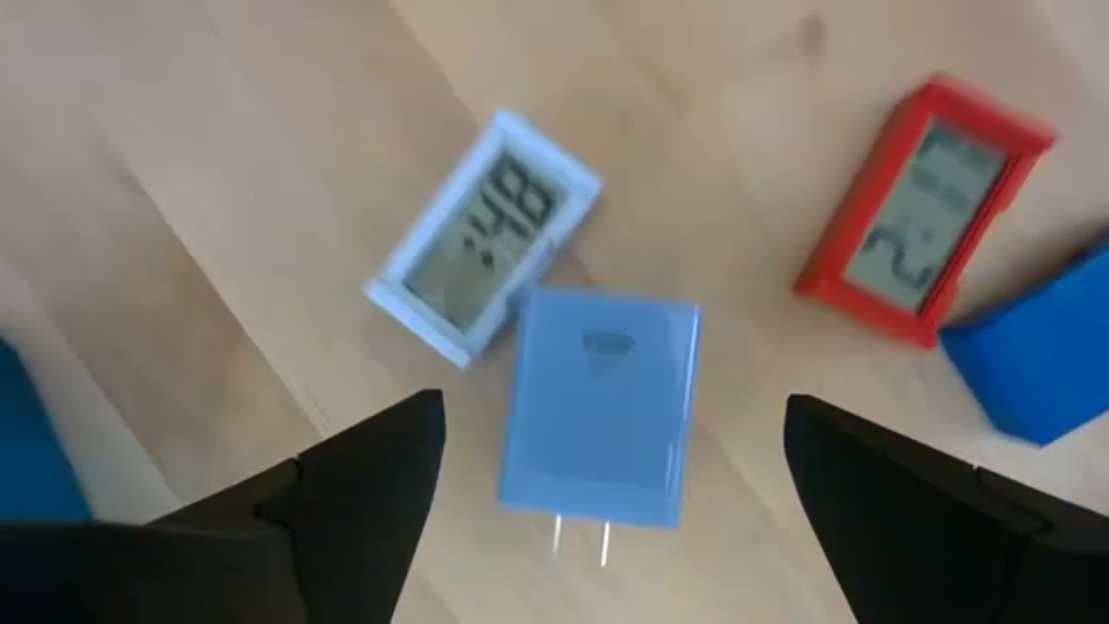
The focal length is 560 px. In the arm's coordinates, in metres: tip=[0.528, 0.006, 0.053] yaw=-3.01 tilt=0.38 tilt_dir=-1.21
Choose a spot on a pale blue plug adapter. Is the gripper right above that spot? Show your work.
Pale blue plug adapter: at (596, 404)
Where the gripper would land: (612, 399)
Offset right in the picture: about -0.003 m
Offset up in the picture: about -0.002 m
Picture right, in the arm's axes = (cos(yaw), sin(yaw)) = (cos(-3.01), sin(-3.01)) = (-0.991, -0.131)
Picture up, in the arm's axes = (-sin(yaw), cos(yaw)) = (0.131, -0.991)
Move = offset right * picture right + offset up * picture up = -0.003 * (-0.991, -0.131) + (-0.002) * (0.131, -0.991) = (0.003, 0.002) m
New position = tip + move = (0.528, 0.006) + (0.003, 0.002) = (0.531, 0.008) m
Distance to move = sqrt(0.003^2 + 0.002^2) = 0.004 m
Lined up (within 0.02 m)? 0.004 < 0.02, so yes
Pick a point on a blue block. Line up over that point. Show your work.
Blue block: at (1035, 347)
Where the gripper would land: (612, 399)
Offset right in the picture: about 0.108 m
Offset up in the picture: about 0.012 m
Picture right, in the arm's axes = (cos(yaw), sin(yaw)) = (cos(-3.01), sin(-3.01)) = (-0.991, -0.131)
Picture up, in the arm's axes = (-sin(yaw), cos(yaw)) = (0.131, -0.991)
Move = offset right * picture right + offset up * picture up = 0.108 * (-0.991, -0.131) + 0.012 * (0.131, -0.991) = (-0.105, -0.026) m
New position = tip + move = (0.528, 0.006) + (-0.105, -0.026) = (0.423, -0.020) m
Distance to move = sqrt((-0.105)^2 + (-0.026)^2) = 0.108 m
Already lined up (within 0.02 m)? 0.108 >= 0.02, so no
